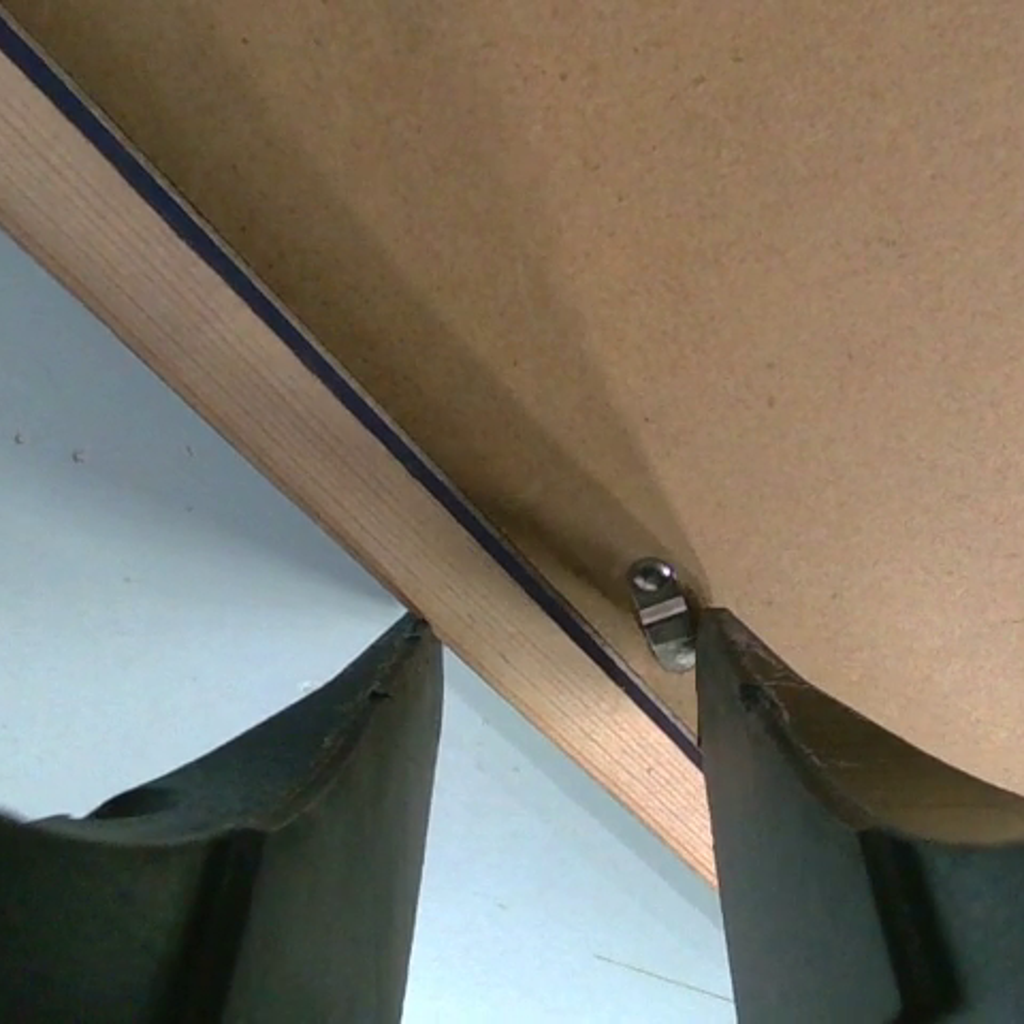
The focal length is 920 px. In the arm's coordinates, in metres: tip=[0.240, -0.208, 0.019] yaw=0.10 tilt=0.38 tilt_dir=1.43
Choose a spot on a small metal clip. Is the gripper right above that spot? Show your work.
Small metal clip: pixel (660, 602)
Spot straight below the gripper: (572, 630)
Offset right in the image ≈ 0.015 m
Offset up in the image ≈ 0.002 m
Image right, in the arm's axes = (cos(yaw), sin(yaw)) = (cos(0.10), sin(0.10)) = (0.995, 0.100)
Image up, in the arm's axes = (-sin(yaw), cos(yaw)) = (-0.100, 0.995)
Move = offset right * image right + offset up * image up = 0.015 * (0.995, 0.100) + 0.002 * (-0.100, 0.995) = (0.015, 0.003) m
Goal = tip + move = (0.240, -0.208) + (0.015, 0.003) = (0.255, -0.205) m
Length of the move = sqrt(0.015^2 + 0.003^2) = 0.015 m
Lined up (within 0.02 m)? 0.015 < 0.02, so yes
